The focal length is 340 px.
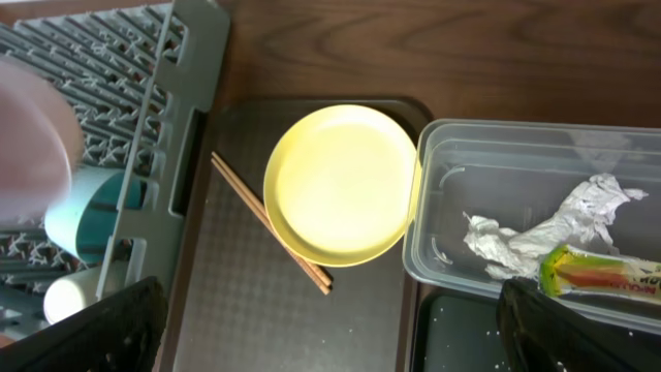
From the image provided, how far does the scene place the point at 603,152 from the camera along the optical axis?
0.288 m

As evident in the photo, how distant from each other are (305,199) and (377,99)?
149 mm

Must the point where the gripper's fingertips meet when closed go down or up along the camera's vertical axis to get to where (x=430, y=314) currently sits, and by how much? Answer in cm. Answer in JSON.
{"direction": "down", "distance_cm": 9.7}

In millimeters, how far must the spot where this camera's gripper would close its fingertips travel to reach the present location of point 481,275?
279

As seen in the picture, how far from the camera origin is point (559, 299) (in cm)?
28.3

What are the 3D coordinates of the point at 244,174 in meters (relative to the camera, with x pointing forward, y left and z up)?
(0.443, 0.110, 0.014)

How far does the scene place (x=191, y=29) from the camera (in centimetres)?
44.1

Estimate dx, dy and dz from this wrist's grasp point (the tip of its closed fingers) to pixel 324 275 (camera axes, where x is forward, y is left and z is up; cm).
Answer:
(28.4, 0.3, -6.8)

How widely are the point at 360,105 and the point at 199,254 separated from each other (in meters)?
0.282

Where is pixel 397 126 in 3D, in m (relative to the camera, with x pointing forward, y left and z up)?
(0.379, -0.079, 0.066)

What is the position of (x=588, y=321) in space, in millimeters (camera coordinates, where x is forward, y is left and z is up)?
(69, -54, -29)

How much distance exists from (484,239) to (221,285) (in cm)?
30.9

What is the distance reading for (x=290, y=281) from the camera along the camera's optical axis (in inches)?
15.42

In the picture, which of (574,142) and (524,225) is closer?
(574,142)

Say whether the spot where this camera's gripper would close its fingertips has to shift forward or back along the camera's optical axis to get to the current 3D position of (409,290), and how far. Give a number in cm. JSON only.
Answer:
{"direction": "forward", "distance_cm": 25.2}

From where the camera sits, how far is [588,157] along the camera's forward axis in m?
0.306

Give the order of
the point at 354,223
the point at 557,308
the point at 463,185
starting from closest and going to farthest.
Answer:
the point at 557,308, the point at 463,185, the point at 354,223

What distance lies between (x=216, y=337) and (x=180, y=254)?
0.117 metres

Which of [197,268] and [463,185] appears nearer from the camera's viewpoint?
[463,185]

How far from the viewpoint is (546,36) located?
0.361m

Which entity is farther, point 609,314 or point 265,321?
point 265,321

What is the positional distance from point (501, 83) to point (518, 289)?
13.49 inches

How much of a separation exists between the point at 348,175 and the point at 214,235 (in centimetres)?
19.3

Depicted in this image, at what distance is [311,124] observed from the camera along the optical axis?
0.419m

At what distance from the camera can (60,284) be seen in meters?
0.369

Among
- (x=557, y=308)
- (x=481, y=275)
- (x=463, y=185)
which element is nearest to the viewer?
(x=557, y=308)

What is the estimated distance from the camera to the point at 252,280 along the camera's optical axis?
1.335ft
